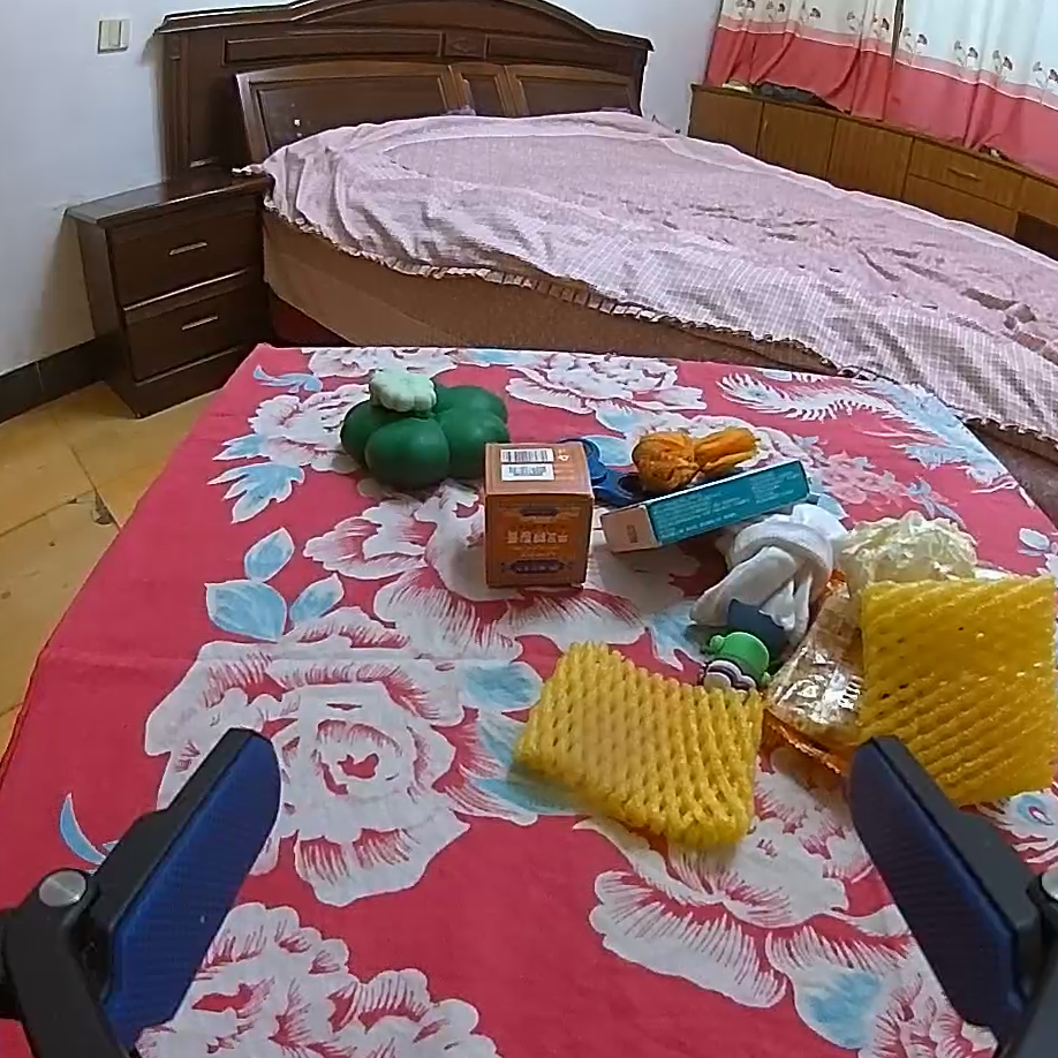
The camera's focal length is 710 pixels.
Input: With an aperture of 32 millimeters, is the gripper wide enough for the orange box at (x=537, y=519)? Return JSON.
Output: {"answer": false}
Input: To get the small green toy over to the orange box at (x=537, y=519), would it have to go right or left in the image? Return JSON.
Output: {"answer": "left"}
Input: Given the blue-green flat box at (x=704, y=507), is the orange box at (x=537, y=519) left or right of it in the image? Return JSON.
Output: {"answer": "left"}
Input: Would a person carrying the crumpled wrapper over to the orange box at (x=537, y=519) have to move it toward the right or the left side of the photo? Return JSON.
Output: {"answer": "left"}
